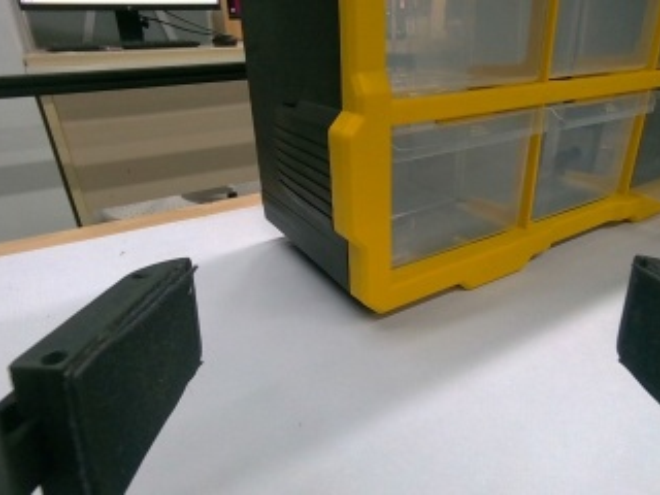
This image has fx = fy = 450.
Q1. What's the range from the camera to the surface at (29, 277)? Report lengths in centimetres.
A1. About 32.3 centimetres from the camera.

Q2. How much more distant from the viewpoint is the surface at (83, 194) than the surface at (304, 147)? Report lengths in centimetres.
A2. That's about 116.8 centimetres.

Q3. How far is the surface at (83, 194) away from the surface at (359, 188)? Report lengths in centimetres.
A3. My estimate is 144.4 centimetres.

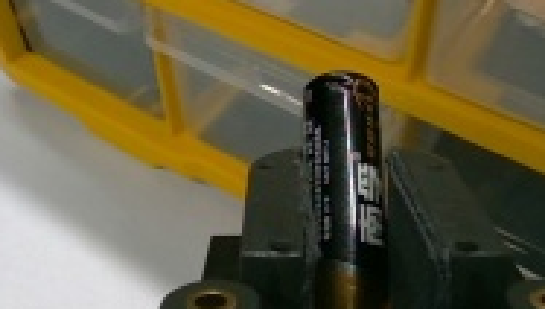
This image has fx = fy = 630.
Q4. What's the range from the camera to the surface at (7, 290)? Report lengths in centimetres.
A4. About 29.9 centimetres from the camera.

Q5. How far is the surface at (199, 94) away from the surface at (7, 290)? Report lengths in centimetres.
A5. My estimate is 12.9 centimetres.

